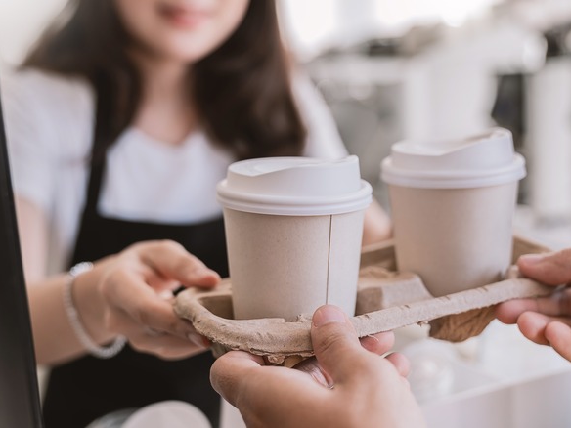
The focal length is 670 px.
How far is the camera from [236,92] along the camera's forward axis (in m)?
1.18

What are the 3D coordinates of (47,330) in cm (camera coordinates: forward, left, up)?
(92, 32, -16)

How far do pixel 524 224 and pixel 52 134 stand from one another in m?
2.03

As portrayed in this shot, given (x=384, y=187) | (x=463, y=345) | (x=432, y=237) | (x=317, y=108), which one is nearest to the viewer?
(x=432, y=237)

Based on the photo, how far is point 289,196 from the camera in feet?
1.60

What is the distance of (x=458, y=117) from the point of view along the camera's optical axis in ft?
11.5

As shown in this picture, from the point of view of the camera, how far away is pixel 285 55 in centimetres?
123

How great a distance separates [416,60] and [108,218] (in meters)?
2.35

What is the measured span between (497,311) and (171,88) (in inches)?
31.4

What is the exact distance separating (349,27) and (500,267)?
3375 millimetres

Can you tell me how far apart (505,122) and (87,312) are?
7.66 feet

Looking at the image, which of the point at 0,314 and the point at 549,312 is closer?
the point at 0,314

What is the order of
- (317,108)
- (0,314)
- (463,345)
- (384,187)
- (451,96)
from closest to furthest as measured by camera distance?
(0,314) → (463,345) → (317,108) → (384,187) → (451,96)

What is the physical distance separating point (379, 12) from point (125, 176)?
9.64 feet

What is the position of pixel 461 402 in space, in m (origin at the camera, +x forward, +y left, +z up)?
(0.70, -0.18, -0.20)

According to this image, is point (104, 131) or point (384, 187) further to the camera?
point (384, 187)

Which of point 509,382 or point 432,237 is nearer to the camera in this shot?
point 432,237

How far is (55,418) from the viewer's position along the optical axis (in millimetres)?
1177

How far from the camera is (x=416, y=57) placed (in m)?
3.18

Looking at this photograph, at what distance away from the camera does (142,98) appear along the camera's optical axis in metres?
1.20

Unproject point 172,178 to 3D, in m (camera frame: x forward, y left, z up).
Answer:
(1.21, 0.20, 0.06)

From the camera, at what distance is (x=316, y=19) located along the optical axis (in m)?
3.75

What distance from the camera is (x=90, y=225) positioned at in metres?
1.17
